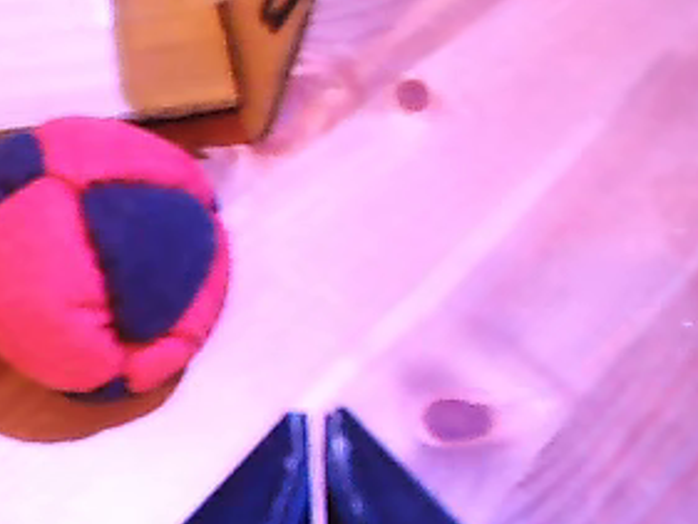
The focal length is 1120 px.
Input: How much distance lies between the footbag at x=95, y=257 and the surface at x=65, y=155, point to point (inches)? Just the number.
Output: 0.9
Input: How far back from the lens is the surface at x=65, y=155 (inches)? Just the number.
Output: 8.2
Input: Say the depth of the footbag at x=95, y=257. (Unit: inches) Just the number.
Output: 7.9
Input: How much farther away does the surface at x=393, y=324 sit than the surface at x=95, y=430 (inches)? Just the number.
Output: 1.5
